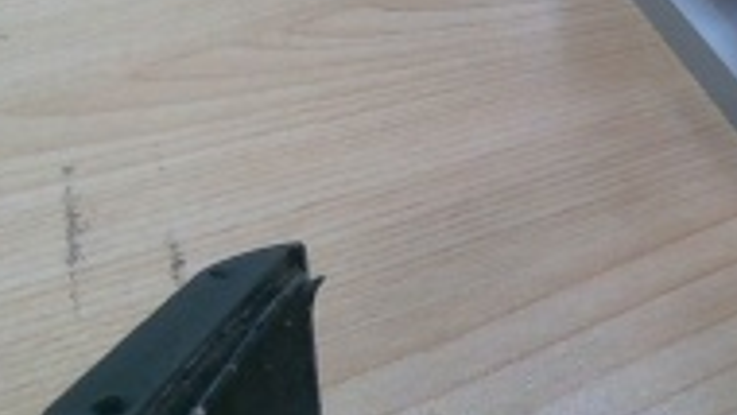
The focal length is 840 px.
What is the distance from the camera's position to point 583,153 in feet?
0.623

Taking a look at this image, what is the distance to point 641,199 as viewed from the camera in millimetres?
179

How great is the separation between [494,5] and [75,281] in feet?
0.399

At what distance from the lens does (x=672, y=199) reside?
17.8 cm

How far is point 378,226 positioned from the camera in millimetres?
188

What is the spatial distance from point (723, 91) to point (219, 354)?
0.151 m

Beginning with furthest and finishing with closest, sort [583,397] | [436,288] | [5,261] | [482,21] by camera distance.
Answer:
[482,21] > [5,261] > [436,288] > [583,397]

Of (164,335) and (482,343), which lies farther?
(482,343)

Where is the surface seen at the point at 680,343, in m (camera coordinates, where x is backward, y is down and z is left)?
(-0.157, 0.027, -0.061)

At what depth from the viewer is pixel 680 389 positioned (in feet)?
0.496

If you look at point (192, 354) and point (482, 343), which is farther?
point (482, 343)

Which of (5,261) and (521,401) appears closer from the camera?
(521,401)

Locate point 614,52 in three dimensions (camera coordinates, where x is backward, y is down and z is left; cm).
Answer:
(-20.8, -4.0, -6.2)

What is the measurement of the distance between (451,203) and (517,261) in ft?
0.070

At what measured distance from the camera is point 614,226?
0.578 feet

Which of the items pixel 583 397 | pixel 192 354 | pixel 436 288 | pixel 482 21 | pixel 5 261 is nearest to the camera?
pixel 192 354

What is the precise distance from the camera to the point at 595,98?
20.0cm

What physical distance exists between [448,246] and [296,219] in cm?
3.5

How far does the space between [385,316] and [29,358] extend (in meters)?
0.071

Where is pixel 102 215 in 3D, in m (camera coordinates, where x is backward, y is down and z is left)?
(-0.203, 0.002, 0.057)

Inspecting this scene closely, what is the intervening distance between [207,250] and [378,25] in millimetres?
77

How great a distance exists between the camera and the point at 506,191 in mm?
187

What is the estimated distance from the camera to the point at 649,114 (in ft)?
0.635
